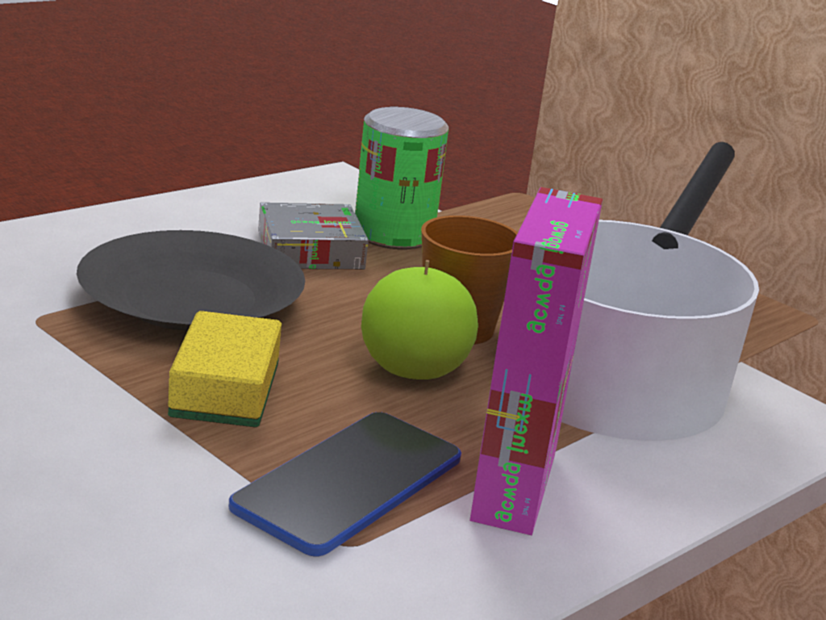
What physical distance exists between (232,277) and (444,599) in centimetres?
41.5

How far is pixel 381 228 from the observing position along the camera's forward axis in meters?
1.13

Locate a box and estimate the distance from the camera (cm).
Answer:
(314, 234), 107.5 cm

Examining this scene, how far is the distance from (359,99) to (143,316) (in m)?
3.85

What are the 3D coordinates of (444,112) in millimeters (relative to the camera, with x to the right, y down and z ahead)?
(113, -719, 4694)

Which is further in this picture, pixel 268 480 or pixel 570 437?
pixel 570 437

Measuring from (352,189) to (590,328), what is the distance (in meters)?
0.47

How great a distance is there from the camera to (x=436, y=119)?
1.13 m

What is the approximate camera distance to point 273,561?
0.72 metres

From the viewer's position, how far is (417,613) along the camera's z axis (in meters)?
0.69

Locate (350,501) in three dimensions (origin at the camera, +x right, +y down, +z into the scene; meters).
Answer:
(-0.037, 0.113, 0.763)

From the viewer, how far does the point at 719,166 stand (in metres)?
1.08

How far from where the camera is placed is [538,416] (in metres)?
0.73

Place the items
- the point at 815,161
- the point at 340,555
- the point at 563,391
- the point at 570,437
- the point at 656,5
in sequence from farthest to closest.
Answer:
the point at 656,5 > the point at 815,161 > the point at 570,437 > the point at 563,391 > the point at 340,555

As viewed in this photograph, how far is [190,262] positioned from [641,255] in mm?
361

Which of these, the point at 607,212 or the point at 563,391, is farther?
the point at 607,212

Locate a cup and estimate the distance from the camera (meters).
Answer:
(470,266), 0.945 meters

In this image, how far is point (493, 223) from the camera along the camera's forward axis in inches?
39.53

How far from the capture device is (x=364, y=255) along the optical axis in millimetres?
1085
